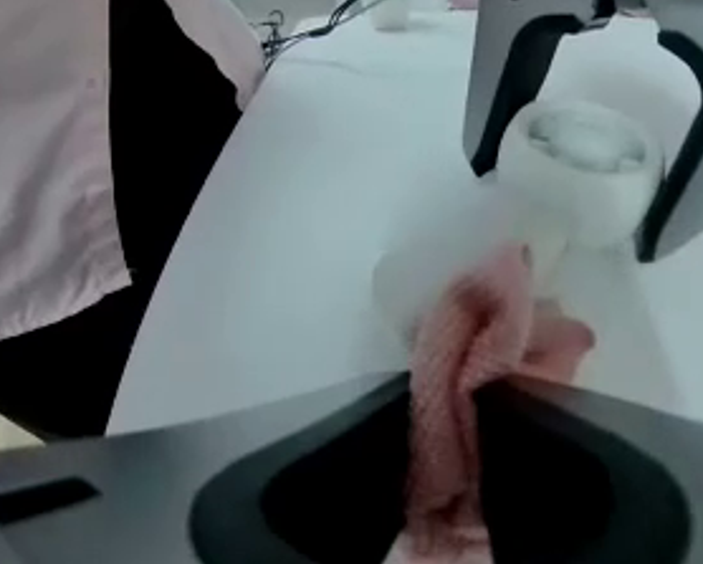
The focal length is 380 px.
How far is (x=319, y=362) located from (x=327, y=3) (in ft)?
5.811

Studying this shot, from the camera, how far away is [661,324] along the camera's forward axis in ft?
0.376

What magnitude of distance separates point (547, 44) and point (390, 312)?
129 millimetres

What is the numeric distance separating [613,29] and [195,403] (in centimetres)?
53.1

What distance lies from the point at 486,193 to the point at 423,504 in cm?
13.7

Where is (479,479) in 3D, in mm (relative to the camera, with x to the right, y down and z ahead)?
(31, 53, 95)

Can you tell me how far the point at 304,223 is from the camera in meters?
0.180

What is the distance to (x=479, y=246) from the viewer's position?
0.155 metres

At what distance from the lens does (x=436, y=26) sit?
34.1 cm

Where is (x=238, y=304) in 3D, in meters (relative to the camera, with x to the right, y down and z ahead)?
(-0.044, 0.010, 0.156)

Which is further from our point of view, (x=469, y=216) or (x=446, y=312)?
(x=469, y=216)

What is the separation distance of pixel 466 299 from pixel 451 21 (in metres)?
0.392

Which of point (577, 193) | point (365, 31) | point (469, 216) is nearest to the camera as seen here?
point (577, 193)

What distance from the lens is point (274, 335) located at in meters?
0.145

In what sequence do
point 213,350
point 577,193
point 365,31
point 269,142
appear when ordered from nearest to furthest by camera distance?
point 577,193 → point 213,350 → point 269,142 → point 365,31

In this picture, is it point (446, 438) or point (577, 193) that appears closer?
point (446, 438)

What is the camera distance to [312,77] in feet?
0.940

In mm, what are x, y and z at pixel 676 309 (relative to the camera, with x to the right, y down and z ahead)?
(122, 18, 116)

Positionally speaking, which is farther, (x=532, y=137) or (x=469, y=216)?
(x=469, y=216)

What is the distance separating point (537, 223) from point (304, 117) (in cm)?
17.7

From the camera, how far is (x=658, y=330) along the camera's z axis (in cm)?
11.4

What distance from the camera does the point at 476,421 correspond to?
0.097m

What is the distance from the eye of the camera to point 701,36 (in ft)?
0.209
